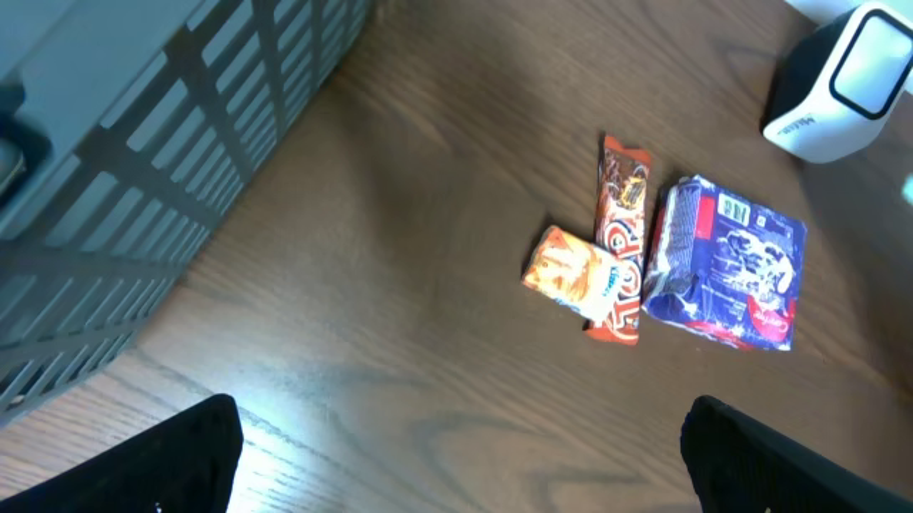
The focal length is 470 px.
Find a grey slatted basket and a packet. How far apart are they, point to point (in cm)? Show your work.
Grey slatted basket: pixel (157, 171), depth: about 18.3 cm
Packet: pixel (622, 163), depth: about 40.8 cm
Difference across the image: about 26.9 cm
Depth difference = 40.8 - 18.3 = 22.5 cm
Distance = sqrt(difference across the image^2 + depth difference^2) = sqrt(26.9^2 + 22.5^2) = 35.1 cm
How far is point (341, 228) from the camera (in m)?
0.36
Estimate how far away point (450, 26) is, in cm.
40.0
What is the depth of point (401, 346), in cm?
36.3
